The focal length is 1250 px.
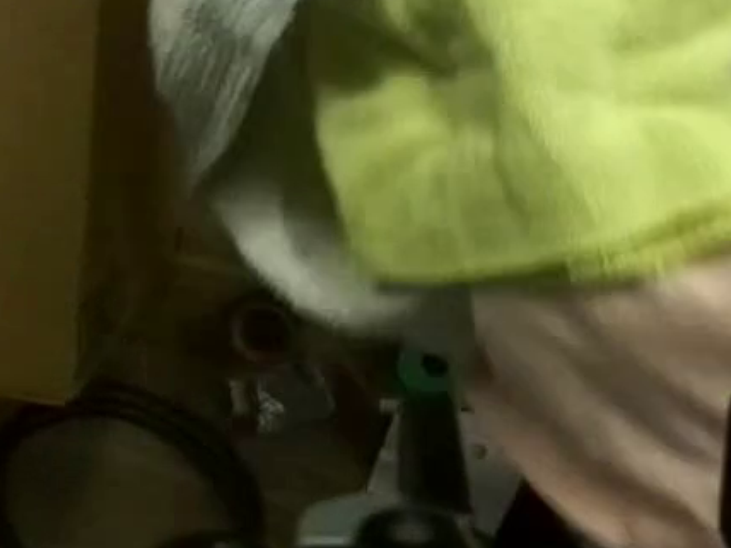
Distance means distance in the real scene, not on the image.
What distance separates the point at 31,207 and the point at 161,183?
169 mm

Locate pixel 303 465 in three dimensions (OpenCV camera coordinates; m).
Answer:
(-0.045, 0.140, 0.908)

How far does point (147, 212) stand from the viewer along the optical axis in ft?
2.330

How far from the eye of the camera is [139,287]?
72.3 cm

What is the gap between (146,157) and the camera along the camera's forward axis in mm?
675

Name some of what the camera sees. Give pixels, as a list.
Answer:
- yellow cloth (639, 23)

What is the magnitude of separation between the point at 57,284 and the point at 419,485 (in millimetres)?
460

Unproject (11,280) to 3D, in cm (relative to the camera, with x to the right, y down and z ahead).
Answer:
(-16.3, 0.3, 57.6)

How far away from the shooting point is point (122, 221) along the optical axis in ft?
2.108

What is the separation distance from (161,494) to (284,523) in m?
0.094

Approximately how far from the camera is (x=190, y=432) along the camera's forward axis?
0.900 m

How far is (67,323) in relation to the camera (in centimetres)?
58.5

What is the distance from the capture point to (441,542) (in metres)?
0.124

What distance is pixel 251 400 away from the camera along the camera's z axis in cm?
89.1
